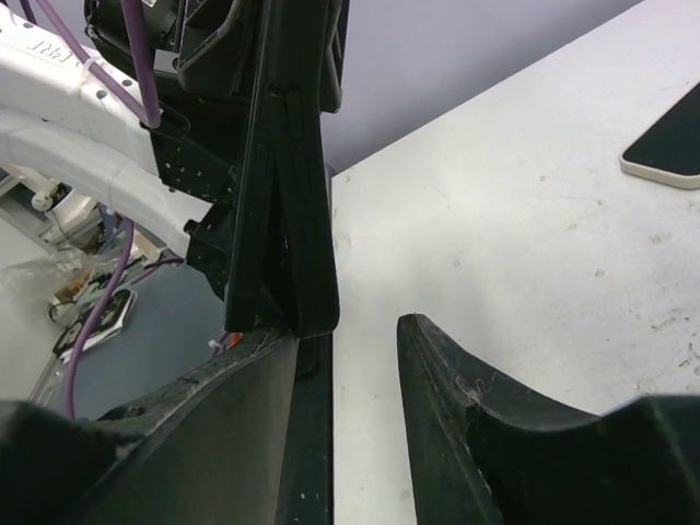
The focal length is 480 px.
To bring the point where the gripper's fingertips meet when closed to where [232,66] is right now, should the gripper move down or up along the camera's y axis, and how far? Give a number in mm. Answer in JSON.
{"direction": "up", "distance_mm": 88}

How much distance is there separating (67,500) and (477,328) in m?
0.367

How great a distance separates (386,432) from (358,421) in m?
0.031

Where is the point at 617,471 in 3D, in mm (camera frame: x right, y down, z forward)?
(20, 16, 35)

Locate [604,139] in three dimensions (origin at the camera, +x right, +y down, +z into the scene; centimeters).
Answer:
(24.2, -11.7, 44.5)

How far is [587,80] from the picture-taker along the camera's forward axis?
1.710ft

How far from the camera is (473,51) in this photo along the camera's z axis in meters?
0.643

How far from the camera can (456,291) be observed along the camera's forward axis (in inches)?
16.57

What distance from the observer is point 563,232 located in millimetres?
398

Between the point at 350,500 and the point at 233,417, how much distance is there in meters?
0.299

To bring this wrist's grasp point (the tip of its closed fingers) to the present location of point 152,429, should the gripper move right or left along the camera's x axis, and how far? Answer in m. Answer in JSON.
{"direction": "left", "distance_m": 0.023}

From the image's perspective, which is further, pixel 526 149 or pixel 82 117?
pixel 526 149

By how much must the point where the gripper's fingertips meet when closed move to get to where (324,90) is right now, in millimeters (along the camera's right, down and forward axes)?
(-9, -84, 33)

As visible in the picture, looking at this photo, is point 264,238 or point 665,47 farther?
point 665,47

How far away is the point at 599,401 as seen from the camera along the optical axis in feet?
0.957

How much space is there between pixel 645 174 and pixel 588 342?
161 millimetres

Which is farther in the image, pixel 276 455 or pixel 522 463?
pixel 276 455

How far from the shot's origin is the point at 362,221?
581 mm

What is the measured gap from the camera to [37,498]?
1.36 inches

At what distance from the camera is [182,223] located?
420 millimetres

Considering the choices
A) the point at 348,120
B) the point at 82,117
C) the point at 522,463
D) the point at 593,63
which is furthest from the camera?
the point at 348,120

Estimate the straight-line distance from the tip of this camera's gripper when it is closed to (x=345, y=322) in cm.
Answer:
32.9

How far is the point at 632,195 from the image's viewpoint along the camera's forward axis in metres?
0.383

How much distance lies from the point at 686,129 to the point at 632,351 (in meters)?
0.206

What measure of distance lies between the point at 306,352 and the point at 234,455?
392mm

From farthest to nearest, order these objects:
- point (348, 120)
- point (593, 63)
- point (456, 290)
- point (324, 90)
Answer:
point (348, 120) → point (593, 63) → point (456, 290) → point (324, 90)

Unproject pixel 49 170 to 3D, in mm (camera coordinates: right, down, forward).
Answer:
(-267, -82, 421)
